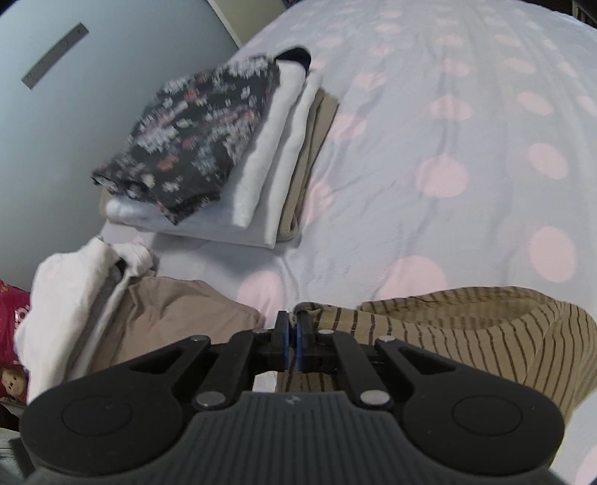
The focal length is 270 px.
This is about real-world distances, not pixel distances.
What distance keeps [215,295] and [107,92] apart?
1428 mm

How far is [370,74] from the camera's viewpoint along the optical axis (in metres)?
0.467

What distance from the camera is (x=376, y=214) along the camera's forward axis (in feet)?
1.080

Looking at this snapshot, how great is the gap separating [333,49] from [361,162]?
1.438ft

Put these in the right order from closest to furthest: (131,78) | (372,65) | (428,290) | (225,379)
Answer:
(225,379) → (428,290) → (372,65) → (131,78)

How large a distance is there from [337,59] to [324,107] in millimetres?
241

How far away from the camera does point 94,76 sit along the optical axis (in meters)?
0.938

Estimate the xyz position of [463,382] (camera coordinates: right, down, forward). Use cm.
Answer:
(4.3, 3.4, 5.6)

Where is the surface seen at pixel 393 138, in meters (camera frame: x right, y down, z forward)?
(0.145, -0.164, 0.371)

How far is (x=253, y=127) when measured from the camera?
0.983ft

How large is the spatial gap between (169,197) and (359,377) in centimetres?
22.7

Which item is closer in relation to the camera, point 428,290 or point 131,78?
point 428,290

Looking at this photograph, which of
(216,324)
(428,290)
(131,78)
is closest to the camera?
(428,290)

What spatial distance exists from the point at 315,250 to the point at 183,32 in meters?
1.760

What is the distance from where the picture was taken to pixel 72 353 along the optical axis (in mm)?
298

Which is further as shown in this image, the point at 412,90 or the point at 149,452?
the point at 412,90

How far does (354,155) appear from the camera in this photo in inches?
15.11

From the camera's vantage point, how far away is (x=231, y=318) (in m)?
0.316

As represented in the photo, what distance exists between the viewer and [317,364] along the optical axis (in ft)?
0.299

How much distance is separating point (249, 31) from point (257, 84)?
71.86 inches

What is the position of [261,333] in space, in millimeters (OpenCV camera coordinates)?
(-13, 31, 100)

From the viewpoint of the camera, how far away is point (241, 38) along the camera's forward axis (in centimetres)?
149.8

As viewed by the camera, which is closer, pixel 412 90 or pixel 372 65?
pixel 412 90
